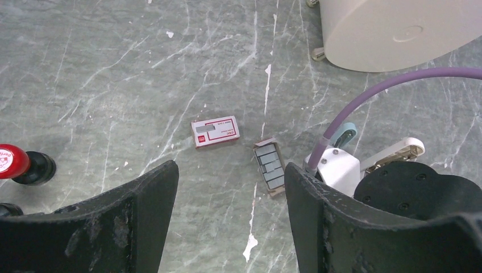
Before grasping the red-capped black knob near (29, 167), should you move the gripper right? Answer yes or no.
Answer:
no
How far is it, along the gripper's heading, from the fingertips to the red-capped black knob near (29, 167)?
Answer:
~6.4 cm
